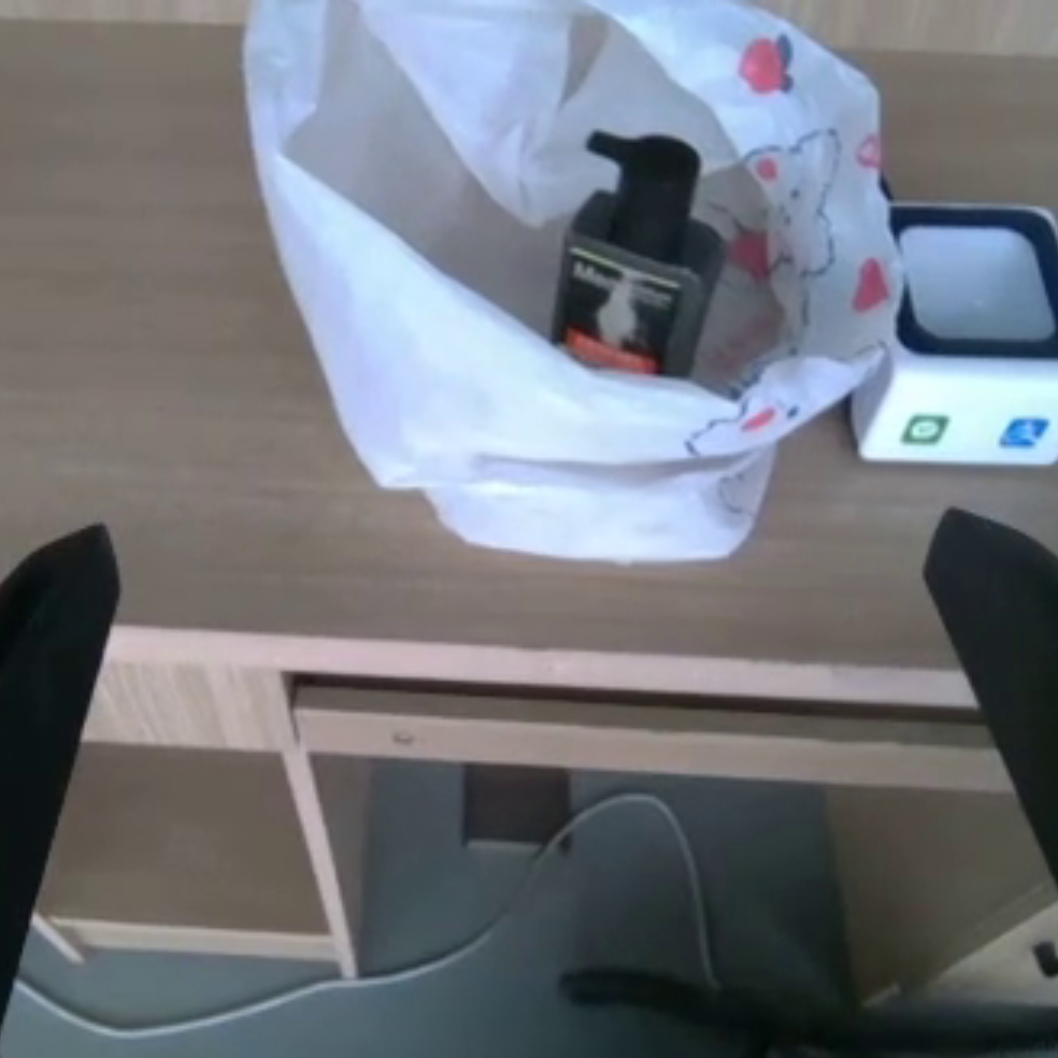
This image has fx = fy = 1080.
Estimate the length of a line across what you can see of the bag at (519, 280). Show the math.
Real size ≈ 25.5 cm
Endpoints: (288, 280), (898, 280)
Apparent size = 898 − 288 = 610 px
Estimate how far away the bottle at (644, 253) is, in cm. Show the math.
Real size ≈ 6.1 cm
Endpoints: (570, 237), (717, 270)
Apparent size = √((717 − 570)² + (270 − 237)²) = 151 px
Depth = focal length × real size / apparent size = 1080 × 6.1 / 151 = 43.6 cm
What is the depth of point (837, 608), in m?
0.456
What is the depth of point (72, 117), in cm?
65.1
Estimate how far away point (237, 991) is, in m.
1.055
